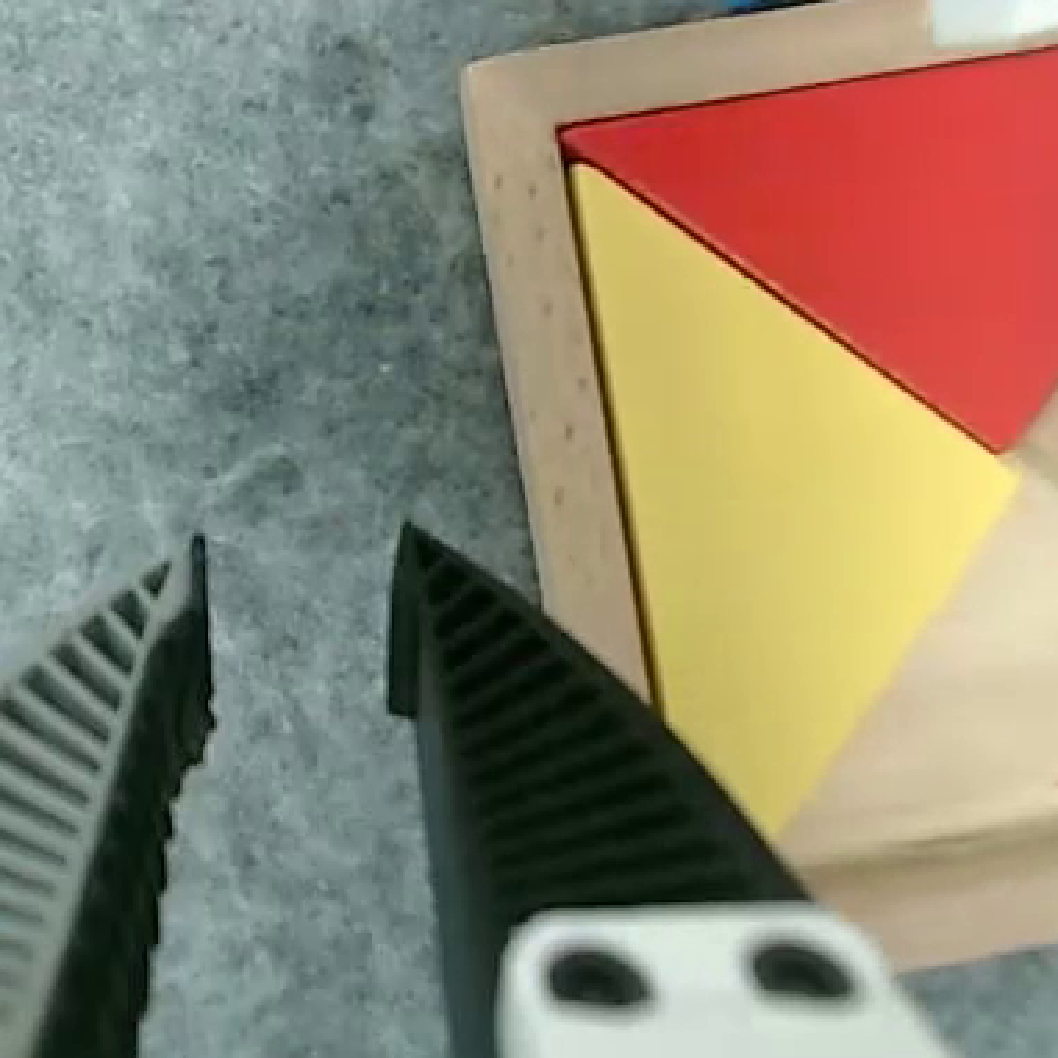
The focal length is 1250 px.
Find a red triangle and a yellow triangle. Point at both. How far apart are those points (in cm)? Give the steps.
Red triangle: pixel (956, 215), depth: about 15.7 cm
Yellow triangle: pixel (809, 509), depth: about 15.6 cm
Gap in the image plane: about 4.1 cm
Depth gap = 15.7 - 15.6 = 0.1 cm
Straight-line distance = sqrt(gap in the image plane^2 + depth gap^2) = sqrt(4.1^2 + 0.1^2) = 4.1 cm
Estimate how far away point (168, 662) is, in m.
0.110
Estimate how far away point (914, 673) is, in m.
0.163
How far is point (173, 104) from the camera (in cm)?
16.2
